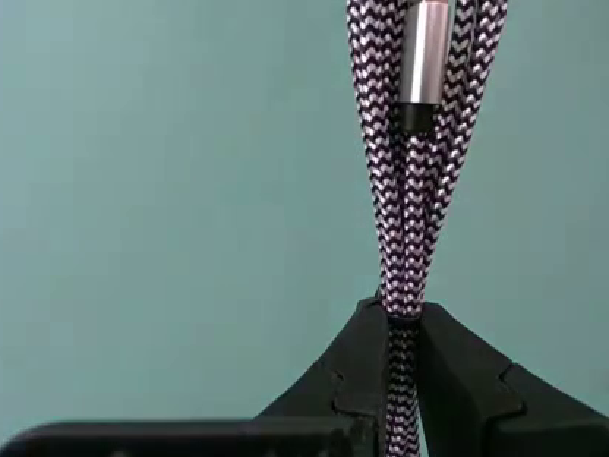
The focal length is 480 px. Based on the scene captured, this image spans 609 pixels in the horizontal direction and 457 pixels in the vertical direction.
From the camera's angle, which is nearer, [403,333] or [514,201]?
[403,333]

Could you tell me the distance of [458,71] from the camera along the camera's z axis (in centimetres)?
7.8

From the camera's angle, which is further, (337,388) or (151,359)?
(151,359)

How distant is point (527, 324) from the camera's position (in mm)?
283

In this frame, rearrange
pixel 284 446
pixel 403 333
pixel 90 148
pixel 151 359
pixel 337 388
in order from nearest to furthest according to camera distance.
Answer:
1. pixel 284 446
2. pixel 337 388
3. pixel 403 333
4. pixel 151 359
5. pixel 90 148

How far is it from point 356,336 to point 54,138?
320 millimetres

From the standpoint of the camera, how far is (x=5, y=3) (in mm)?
388

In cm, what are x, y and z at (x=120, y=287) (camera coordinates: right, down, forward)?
(-10.8, 3.6, 29.5)

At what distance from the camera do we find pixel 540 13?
0.392 m

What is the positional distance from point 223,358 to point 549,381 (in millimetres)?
195

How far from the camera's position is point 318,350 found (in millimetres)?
278

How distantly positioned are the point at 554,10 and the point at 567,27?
0.78 inches

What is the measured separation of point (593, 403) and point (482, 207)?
0.461 feet

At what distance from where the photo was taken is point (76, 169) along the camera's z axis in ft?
1.079

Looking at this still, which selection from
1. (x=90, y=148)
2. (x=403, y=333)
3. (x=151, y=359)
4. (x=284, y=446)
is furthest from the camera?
(x=90, y=148)

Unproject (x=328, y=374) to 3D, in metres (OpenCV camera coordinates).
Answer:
(0.004, 0.022, 0.070)

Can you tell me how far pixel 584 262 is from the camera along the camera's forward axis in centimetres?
29.9

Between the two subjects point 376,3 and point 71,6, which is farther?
point 71,6

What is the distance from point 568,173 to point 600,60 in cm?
12.3

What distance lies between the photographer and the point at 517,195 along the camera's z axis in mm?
320

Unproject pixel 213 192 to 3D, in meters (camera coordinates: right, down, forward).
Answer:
(-0.059, -0.023, 0.321)

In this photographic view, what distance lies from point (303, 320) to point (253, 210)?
3.15 inches

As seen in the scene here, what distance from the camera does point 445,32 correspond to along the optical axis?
3.04 inches
